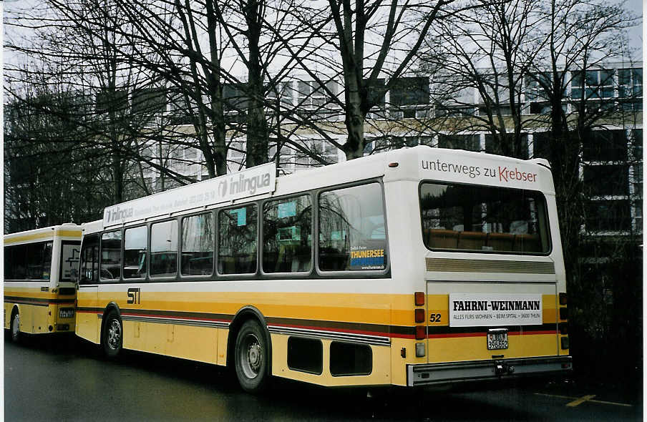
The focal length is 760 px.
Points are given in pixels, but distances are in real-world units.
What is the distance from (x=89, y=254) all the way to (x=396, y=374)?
9.53 metres

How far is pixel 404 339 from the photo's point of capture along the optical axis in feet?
24.0

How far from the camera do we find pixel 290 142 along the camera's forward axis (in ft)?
46.6

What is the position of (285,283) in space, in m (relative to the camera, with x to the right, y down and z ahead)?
(-0.45, 0.87, 9.04)

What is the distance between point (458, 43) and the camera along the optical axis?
16.6 meters

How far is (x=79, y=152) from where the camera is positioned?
616 inches

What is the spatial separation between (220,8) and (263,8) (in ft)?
2.66

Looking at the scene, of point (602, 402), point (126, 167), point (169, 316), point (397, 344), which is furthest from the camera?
point (126, 167)

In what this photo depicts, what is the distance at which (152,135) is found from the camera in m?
15.7

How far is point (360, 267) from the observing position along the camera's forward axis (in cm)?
796

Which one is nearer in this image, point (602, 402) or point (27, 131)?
point (602, 402)

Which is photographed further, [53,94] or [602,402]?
[53,94]

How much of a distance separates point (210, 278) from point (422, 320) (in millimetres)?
4239

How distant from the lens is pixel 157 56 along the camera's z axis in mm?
14070

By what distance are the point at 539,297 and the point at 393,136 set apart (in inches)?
319

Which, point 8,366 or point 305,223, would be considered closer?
point 305,223

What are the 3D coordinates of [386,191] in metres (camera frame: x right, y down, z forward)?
(0.64, -0.20, 7.75)

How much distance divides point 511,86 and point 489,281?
29.0ft

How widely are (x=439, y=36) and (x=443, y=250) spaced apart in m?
9.54

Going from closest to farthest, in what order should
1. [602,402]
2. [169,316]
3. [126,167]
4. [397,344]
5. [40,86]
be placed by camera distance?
[397,344] < [602,402] < [169,316] < [40,86] < [126,167]

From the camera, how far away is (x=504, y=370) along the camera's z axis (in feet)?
25.4

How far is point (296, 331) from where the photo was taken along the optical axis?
8.72 m

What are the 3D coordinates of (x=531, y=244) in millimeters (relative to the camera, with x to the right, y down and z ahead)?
(2341, 383, 8531)
